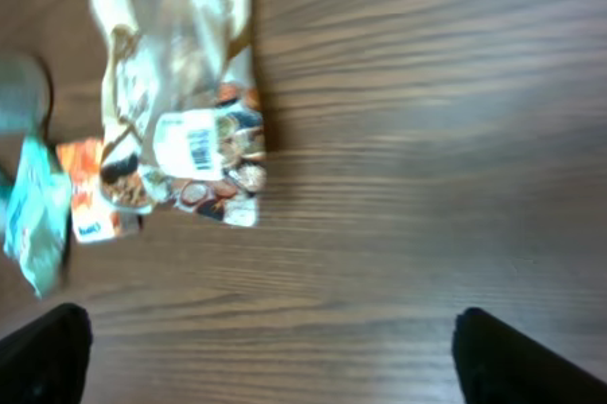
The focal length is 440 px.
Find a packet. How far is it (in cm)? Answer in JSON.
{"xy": [100, 224], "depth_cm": 30.9}
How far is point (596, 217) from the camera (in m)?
0.192
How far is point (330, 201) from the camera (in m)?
0.253
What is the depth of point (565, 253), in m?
0.199
